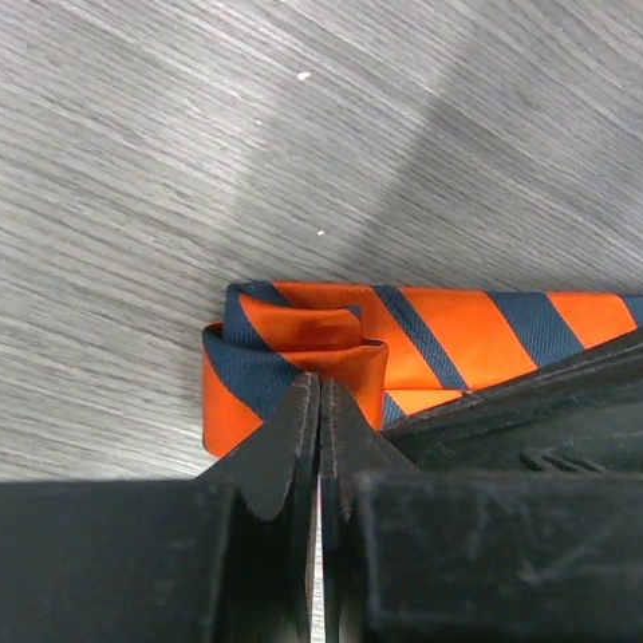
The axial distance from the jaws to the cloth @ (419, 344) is 1.3 inches.
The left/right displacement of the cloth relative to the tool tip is 1.3 inches right.
